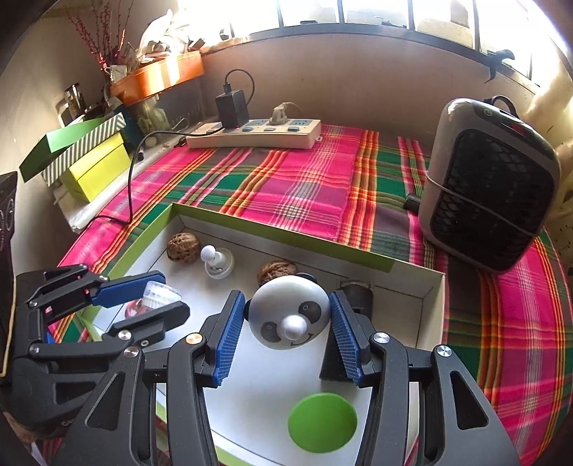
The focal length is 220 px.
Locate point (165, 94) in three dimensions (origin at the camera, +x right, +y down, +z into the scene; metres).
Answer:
(-0.287, -0.353, 0.388)

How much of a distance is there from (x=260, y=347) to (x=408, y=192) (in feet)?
0.729

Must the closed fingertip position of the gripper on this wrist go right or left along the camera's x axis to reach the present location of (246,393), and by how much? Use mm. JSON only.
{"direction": "left", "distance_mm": 25}

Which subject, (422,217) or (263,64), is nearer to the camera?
(422,217)

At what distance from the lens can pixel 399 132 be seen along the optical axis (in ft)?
1.197

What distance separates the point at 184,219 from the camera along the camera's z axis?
0.682 feet

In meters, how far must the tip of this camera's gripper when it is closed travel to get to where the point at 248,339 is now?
0.041

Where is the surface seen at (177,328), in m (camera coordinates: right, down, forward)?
(-0.083, 0.067, 0.146)

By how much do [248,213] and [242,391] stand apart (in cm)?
16.3

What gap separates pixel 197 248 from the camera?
0.589 ft

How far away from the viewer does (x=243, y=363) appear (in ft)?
0.415

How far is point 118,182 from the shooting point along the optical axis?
1.176ft

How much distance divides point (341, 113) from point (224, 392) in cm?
49.0

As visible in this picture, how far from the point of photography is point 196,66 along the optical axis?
1.279 feet

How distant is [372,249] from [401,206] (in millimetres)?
73

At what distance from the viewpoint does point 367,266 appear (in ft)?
0.455

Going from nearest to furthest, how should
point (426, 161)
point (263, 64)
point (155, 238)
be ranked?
point (155, 238) < point (426, 161) < point (263, 64)

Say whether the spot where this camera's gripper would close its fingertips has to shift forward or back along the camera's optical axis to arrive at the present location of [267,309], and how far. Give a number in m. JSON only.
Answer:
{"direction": "back", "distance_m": 0.021}

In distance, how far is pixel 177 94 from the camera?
1.371 ft

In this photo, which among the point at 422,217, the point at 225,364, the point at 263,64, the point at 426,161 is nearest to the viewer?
the point at 225,364

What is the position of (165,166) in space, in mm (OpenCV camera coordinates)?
(-218, -135, 346)

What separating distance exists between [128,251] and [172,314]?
3.49 inches

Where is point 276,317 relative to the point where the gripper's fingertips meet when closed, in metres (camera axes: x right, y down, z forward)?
(-0.005, 0.002, -0.022)

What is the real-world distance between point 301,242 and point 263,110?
45.3 cm

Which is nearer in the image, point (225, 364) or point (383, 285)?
point (225, 364)

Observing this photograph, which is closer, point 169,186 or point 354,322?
point 354,322

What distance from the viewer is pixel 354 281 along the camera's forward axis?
0.444 feet
